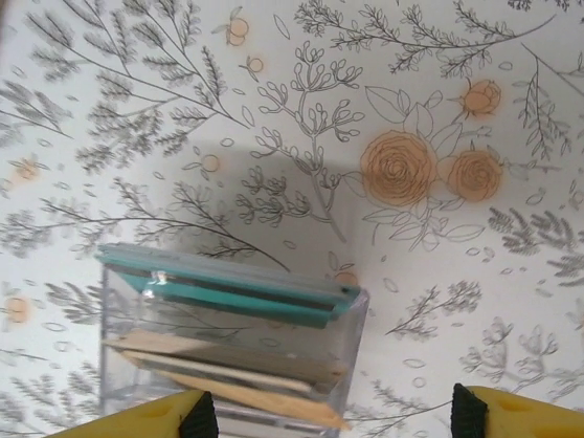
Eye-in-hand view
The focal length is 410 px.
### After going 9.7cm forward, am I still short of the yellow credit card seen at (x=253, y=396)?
nope

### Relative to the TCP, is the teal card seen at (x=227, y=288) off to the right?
nope

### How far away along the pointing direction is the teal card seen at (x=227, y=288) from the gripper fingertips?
5.8cm along the approach axis.

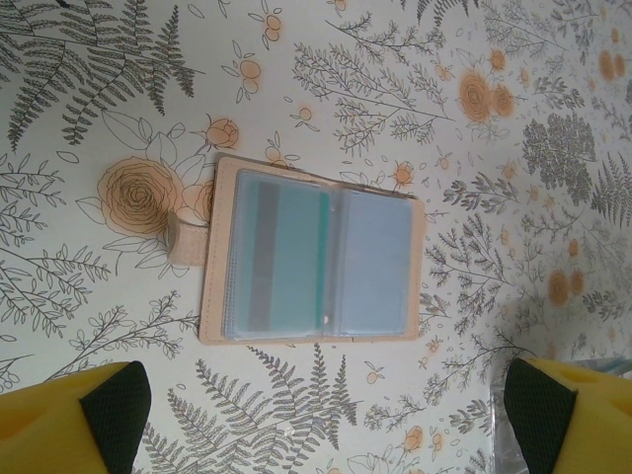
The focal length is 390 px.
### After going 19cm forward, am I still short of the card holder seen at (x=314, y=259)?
nope

